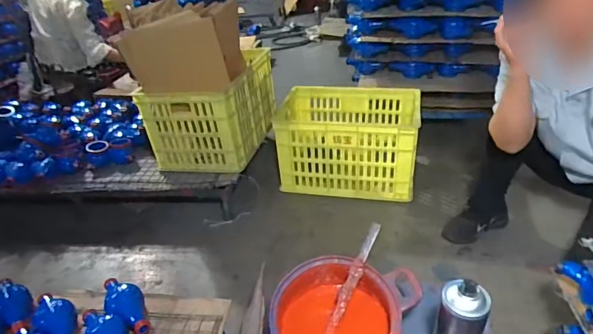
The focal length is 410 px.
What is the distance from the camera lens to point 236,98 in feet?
4.671

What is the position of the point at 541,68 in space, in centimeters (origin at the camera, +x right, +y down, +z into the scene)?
(58.7, -23.5, 99.0)

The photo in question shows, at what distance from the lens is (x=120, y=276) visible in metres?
1.249

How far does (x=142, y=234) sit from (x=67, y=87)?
157.8 cm

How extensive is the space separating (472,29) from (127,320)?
1.643 m

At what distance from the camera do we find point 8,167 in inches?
61.18

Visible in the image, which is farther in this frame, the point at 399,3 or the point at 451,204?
the point at 399,3

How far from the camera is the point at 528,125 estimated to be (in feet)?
3.199

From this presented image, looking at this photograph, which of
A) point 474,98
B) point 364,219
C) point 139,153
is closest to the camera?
point 364,219

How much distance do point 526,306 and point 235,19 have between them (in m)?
1.211

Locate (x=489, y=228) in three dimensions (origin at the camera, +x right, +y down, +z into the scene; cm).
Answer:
(61.8, 19.5, 131.9)

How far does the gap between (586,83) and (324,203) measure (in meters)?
0.905

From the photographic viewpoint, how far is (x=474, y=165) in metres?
1.687

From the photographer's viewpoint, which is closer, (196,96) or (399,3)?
(196,96)

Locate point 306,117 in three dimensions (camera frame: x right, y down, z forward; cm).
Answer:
(4.2, -21.2, 177.4)

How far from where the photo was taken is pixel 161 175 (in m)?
1.538

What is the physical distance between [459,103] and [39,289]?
1.811 meters

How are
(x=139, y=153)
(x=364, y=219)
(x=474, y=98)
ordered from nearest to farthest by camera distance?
(x=364, y=219)
(x=139, y=153)
(x=474, y=98)

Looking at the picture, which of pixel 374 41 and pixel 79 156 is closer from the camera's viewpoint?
pixel 79 156

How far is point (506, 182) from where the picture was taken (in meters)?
1.293

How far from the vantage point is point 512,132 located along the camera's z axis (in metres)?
0.982

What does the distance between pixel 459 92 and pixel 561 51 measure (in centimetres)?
95.4

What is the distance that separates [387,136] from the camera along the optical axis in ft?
4.682
